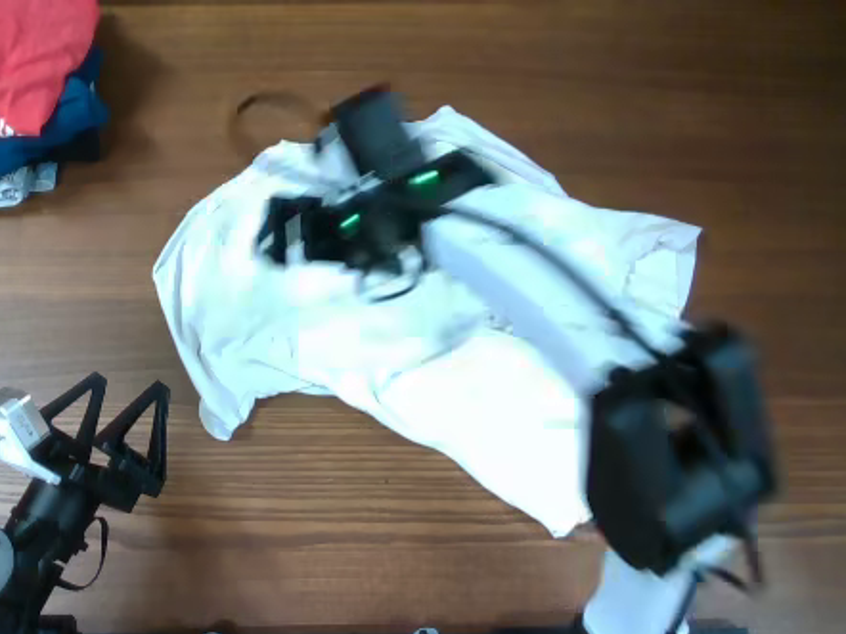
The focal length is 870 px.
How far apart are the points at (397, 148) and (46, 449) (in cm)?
36.1
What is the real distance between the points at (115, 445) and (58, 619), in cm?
16.5
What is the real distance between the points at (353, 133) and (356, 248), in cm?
10.6
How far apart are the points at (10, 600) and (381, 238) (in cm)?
36.8
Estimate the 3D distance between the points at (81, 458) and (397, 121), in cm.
39.3
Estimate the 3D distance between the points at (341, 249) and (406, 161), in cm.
11.9
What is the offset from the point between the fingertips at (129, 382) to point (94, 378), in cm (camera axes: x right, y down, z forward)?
-3.6, -0.2, 3.0
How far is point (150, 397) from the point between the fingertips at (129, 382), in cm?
5.4
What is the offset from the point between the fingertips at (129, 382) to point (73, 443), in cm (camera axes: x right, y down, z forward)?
-5.3, 5.4, 2.2
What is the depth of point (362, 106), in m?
0.658
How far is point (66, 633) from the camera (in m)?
0.672
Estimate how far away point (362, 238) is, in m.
0.728
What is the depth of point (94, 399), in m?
0.772
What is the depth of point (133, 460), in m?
0.676
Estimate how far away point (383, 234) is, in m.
0.631
